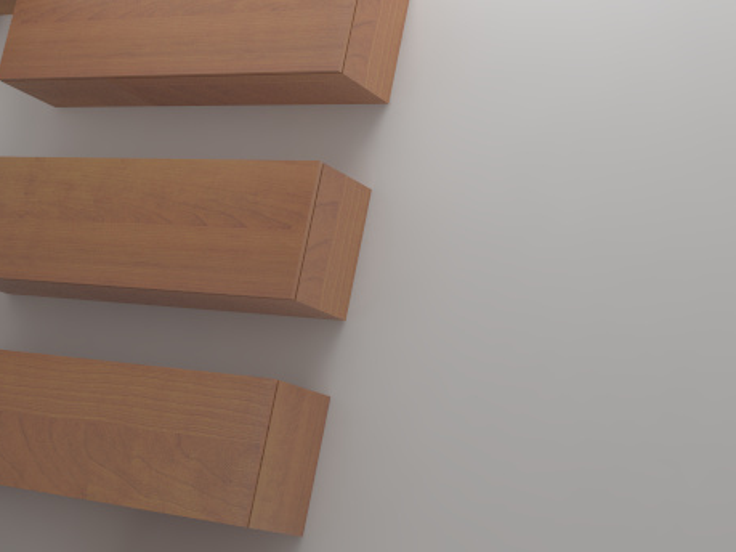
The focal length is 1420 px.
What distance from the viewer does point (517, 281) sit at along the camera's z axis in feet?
7.79

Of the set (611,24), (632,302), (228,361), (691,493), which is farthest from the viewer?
(228,361)

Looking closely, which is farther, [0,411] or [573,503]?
[0,411]

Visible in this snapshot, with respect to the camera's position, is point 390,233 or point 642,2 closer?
point 642,2

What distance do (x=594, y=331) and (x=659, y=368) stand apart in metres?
0.13

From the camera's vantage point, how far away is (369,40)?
2565 mm

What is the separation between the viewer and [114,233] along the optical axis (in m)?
2.69

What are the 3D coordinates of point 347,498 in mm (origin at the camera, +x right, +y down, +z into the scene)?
(-33, 378, 2451)

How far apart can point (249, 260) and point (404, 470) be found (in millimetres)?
451

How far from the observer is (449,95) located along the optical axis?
8.38 ft

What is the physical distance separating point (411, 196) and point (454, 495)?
54 cm

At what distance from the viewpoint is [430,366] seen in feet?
7.96

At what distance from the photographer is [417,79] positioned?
260 centimetres

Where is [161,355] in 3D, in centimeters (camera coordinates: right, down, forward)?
(-39, 15, 277)

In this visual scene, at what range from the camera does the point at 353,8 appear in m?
2.52

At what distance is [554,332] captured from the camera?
231cm

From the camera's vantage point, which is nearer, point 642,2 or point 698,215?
point 698,215

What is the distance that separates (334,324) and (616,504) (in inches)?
25.4

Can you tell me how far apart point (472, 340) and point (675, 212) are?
41 cm

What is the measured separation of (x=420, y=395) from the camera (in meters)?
2.42

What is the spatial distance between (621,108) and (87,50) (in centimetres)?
111

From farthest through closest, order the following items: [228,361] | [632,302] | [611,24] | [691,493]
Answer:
1. [228,361]
2. [611,24]
3. [632,302]
4. [691,493]

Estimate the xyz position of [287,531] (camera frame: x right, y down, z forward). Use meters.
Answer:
(-0.13, 0.43, 2.45)
